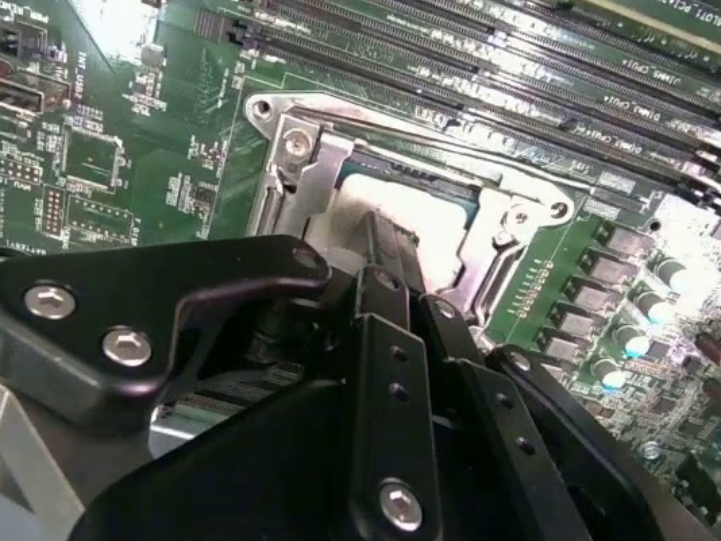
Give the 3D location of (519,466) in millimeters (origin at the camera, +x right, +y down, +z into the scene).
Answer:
(24, 30, 82)

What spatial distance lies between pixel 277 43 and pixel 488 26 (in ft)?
0.185

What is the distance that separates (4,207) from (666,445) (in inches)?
10.07

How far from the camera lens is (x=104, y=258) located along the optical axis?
0.084 meters

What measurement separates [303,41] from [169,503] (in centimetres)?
12.2

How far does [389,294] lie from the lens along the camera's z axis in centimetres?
12.1

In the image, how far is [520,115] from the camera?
6.07 inches

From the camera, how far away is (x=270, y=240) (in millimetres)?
115

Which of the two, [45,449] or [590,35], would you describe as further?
[590,35]

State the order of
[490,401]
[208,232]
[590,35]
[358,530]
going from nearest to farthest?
[358,530] < [490,401] < [590,35] < [208,232]

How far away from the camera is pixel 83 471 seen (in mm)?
64

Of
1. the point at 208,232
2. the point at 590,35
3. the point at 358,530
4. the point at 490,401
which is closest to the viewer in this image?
the point at 358,530

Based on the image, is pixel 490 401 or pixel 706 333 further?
pixel 706 333

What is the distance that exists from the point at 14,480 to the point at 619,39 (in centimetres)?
16.8

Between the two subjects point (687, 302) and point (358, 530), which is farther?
point (687, 302)

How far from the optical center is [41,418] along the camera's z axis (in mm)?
68

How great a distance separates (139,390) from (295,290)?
44mm

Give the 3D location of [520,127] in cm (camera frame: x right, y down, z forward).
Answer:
(4.6, -4.1, 15.6)

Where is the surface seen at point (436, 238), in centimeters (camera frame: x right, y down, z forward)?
(2.3, -1.0, 16.4)

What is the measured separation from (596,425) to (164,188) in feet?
0.441

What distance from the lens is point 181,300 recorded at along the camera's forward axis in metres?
0.085

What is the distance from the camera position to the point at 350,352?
97 mm

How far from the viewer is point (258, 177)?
162mm
